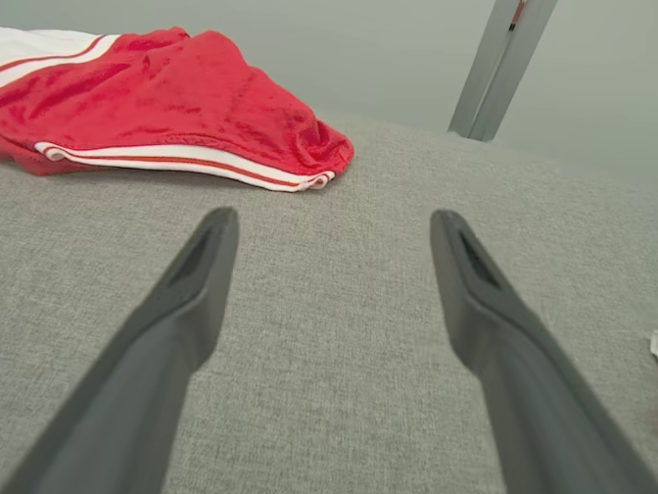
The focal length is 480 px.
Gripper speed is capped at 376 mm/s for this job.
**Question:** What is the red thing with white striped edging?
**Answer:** It looks like a piece of cloth, possibly a garment.

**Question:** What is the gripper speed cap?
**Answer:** 376 mm/s

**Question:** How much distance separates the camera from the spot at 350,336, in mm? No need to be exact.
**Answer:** Roughly 226 millimeters

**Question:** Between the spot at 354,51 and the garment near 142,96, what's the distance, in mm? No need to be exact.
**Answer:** Roughly 447 millimeters

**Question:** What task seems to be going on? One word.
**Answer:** Folding

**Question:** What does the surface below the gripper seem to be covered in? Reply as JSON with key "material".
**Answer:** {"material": "fabric"}

